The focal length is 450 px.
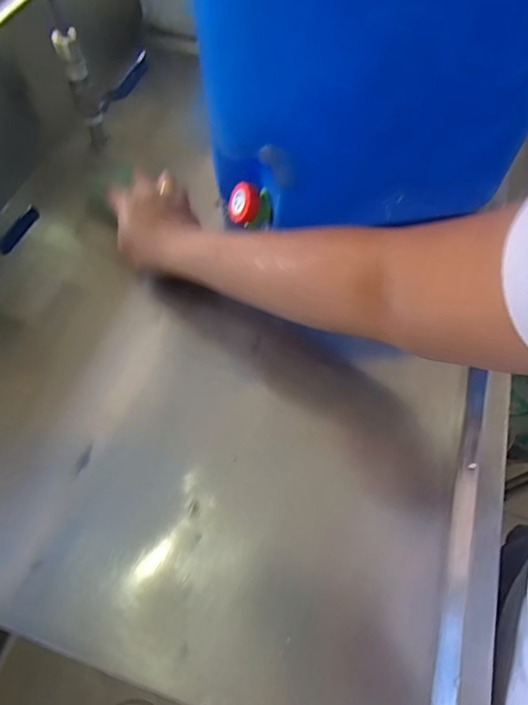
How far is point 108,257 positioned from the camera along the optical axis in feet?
1.84

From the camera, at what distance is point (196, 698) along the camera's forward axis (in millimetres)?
320

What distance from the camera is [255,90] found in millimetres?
435

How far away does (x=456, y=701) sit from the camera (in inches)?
12.46

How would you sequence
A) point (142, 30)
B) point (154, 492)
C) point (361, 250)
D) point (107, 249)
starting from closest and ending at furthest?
point (361, 250), point (154, 492), point (107, 249), point (142, 30)

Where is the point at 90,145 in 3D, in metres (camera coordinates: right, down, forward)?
(-0.233, -0.278, 0.605)

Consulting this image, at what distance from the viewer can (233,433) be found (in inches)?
19.75

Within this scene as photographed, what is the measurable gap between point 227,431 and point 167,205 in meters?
0.25

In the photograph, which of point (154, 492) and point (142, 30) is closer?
point (154, 492)

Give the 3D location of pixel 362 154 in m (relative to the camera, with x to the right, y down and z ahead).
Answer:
(0.105, -0.209, 0.475)

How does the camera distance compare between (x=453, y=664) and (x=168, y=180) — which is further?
(x=168, y=180)

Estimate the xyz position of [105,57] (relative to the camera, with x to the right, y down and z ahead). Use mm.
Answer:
(-265, -493, 751)

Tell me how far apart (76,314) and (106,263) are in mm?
74

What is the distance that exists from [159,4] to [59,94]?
0.26m

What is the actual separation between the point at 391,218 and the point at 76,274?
38.5 centimetres

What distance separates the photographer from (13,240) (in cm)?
44.0

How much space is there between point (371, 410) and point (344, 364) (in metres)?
0.07

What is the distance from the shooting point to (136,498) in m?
0.45

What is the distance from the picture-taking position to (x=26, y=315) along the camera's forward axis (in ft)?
1.77

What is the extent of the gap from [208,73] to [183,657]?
1.641 feet

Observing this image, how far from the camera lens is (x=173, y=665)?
33.2 centimetres

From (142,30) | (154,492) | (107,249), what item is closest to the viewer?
(154,492)

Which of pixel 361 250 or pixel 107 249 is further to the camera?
pixel 107 249
